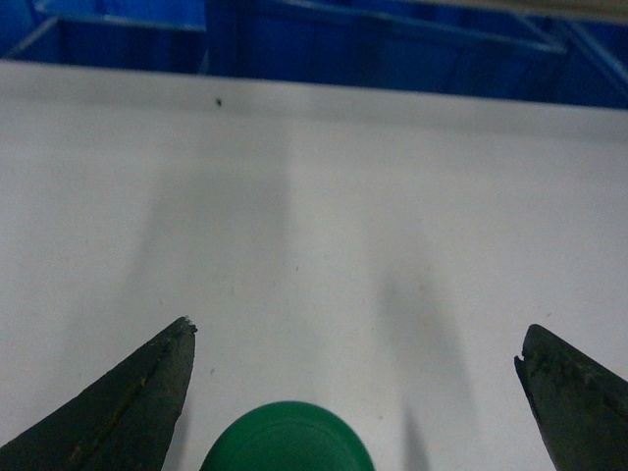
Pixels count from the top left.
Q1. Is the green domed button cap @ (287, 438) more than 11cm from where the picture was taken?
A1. nope

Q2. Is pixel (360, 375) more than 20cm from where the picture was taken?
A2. nope

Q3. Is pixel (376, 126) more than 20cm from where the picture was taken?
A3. yep

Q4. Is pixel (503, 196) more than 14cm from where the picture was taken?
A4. yep

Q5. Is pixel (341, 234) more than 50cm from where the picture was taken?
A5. nope

